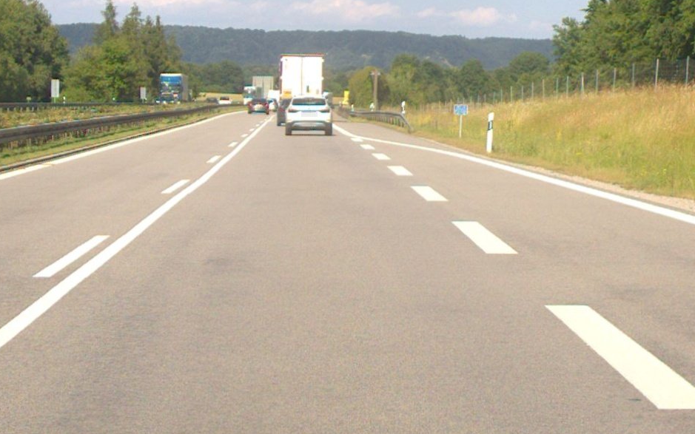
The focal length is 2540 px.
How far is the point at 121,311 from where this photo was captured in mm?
17470

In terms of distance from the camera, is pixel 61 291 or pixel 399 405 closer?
pixel 399 405

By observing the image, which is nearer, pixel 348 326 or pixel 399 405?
pixel 399 405

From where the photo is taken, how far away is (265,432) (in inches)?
454

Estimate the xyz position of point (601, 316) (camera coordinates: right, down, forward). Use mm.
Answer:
(1721, 666, 17254)

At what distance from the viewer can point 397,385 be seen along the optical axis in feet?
43.2

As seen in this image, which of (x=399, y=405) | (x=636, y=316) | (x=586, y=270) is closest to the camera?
(x=399, y=405)

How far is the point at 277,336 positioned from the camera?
621 inches

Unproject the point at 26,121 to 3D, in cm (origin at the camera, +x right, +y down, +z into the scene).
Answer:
(-724, -213, 5703)

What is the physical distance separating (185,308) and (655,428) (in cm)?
658

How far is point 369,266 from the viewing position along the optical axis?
72.4ft

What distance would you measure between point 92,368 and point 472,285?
6437mm

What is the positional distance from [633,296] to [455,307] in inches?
68.2

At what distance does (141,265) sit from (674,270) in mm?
4600

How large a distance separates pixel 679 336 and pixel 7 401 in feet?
16.8

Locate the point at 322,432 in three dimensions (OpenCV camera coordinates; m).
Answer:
(-0.11, 0.96, 11.38)

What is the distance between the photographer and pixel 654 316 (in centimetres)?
1735

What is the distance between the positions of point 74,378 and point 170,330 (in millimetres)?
2674

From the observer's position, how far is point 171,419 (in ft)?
38.8

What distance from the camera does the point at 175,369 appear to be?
13.9 meters

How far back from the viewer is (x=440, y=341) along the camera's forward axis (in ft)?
51.3

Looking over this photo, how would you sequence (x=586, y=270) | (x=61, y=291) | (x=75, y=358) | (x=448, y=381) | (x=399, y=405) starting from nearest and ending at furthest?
(x=399, y=405)
(x=448, y=381)
(x=75, y=358)
(x=61, y=291)
(x=586, y=270)

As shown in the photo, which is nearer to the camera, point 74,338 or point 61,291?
point 74,338
